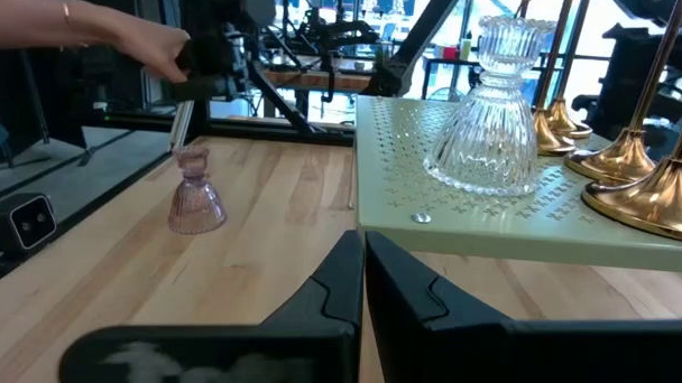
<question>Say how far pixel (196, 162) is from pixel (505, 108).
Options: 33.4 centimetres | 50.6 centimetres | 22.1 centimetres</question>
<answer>33.4 centimetres</answer>
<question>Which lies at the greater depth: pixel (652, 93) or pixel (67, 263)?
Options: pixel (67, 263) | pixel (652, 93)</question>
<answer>pixel (67, 263)</answer>
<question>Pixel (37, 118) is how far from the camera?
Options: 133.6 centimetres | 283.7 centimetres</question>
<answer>283.7 centimetres</answer>
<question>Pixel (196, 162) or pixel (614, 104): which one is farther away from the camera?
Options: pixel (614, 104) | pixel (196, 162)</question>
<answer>pixel (614, 104)</answer>
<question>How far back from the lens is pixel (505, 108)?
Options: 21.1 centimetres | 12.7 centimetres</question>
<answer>21.1 centimetres</answer>
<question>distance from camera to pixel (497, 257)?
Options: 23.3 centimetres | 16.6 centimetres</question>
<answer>16.6 centimetres</answer>
